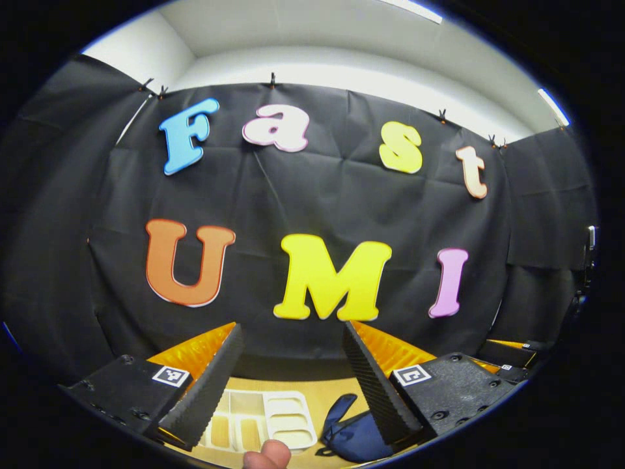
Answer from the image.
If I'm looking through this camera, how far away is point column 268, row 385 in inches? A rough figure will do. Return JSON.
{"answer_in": 21}
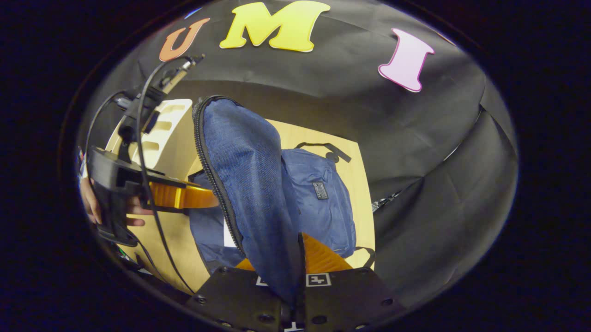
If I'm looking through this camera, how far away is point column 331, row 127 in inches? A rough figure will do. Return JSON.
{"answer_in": 23}
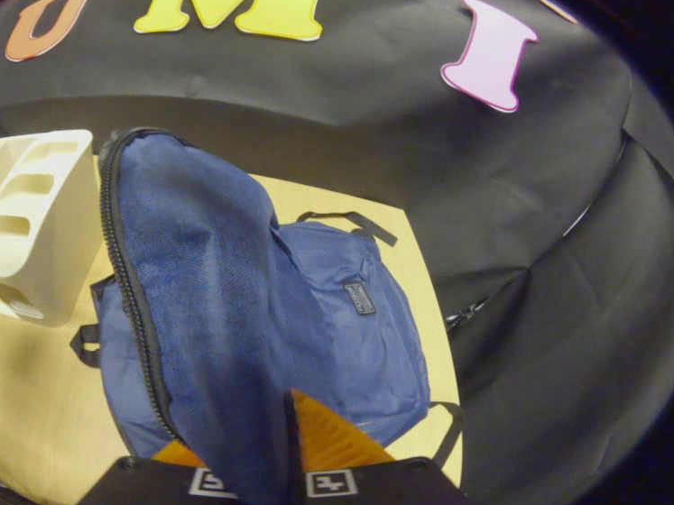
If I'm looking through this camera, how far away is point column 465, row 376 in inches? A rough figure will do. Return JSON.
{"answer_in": 31}
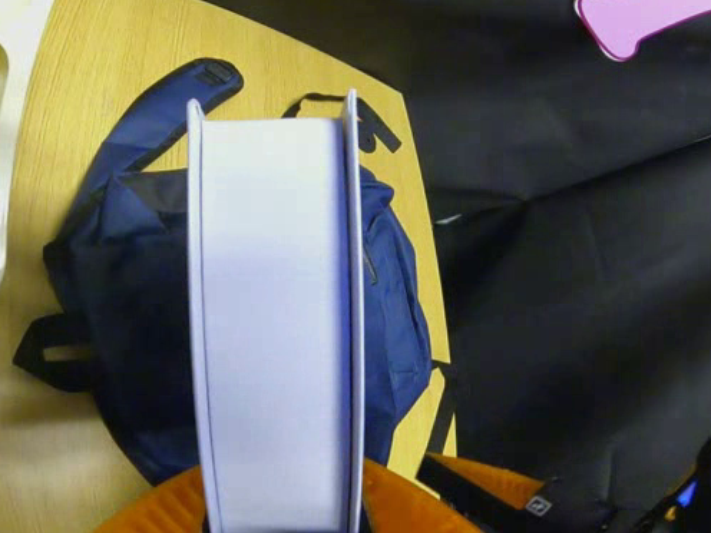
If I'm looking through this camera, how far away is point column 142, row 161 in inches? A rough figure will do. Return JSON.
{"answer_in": 13}
